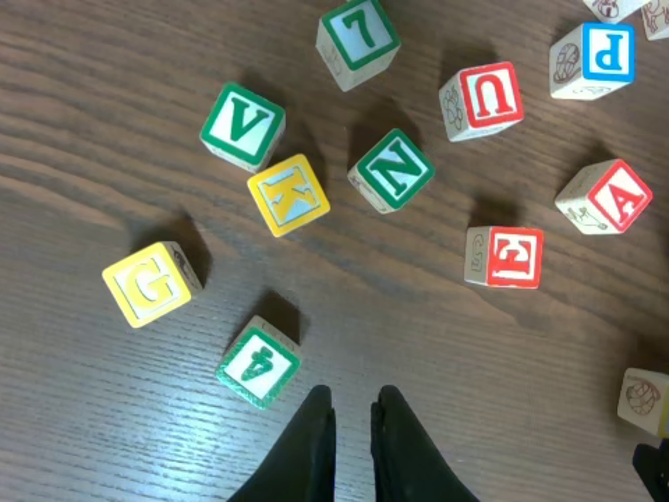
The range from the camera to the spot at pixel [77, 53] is 9.1 inches.
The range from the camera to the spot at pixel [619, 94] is 10.3 inches.
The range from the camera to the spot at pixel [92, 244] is 9.2 inches.
